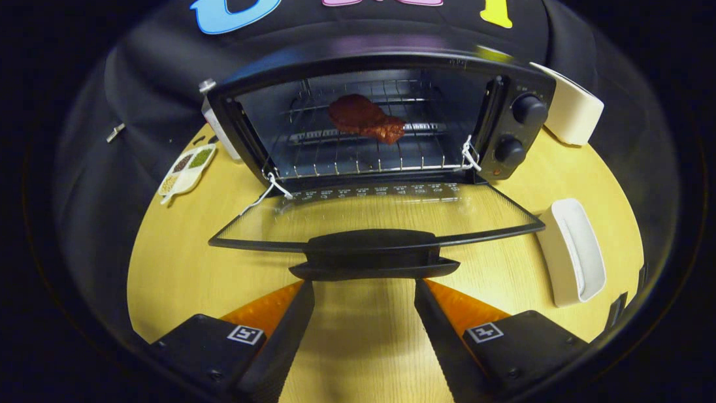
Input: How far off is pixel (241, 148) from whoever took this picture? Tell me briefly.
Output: Approximately 19.7 cm.
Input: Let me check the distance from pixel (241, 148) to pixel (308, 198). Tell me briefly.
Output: Around 10.9 cm.
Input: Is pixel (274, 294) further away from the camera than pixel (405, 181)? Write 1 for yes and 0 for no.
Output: 0
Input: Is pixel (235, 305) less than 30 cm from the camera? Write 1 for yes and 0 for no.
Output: 1
